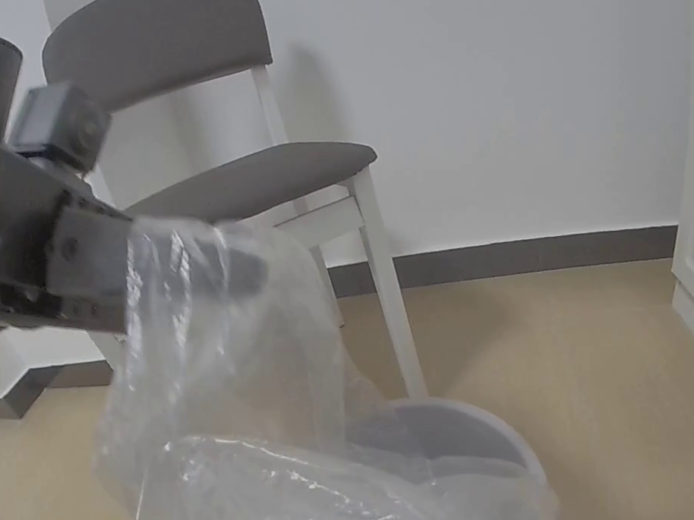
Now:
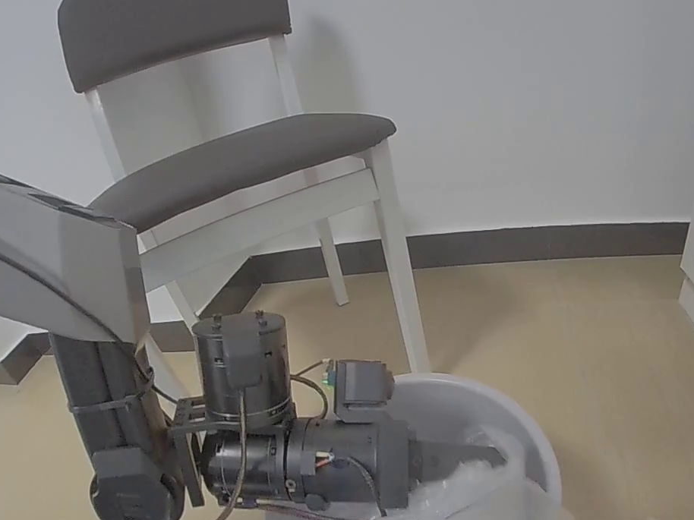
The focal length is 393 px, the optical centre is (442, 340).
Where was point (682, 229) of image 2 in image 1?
[670, 233]
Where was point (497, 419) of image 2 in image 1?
[489, 440]
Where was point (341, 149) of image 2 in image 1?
[325, 179]
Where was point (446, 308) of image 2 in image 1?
[439, 326]
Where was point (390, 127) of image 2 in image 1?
[371, 154]
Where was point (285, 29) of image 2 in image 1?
[266, 59]
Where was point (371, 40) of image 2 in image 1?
[352, 66]
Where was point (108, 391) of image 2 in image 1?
moved
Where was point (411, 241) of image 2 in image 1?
[398, 261]
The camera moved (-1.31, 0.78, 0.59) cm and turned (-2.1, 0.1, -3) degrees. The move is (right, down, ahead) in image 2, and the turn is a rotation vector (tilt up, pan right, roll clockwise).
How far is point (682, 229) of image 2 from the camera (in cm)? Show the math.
Match in image 1: (670, 233)
Lens distortion: too large to triangulate
Estimated depth ≈ 89.1 cm
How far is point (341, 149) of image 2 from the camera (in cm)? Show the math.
Match in image 1: (325, 179)
Lens distortion: too large to triangulate
Estimated depth ≈ 37.9 cm
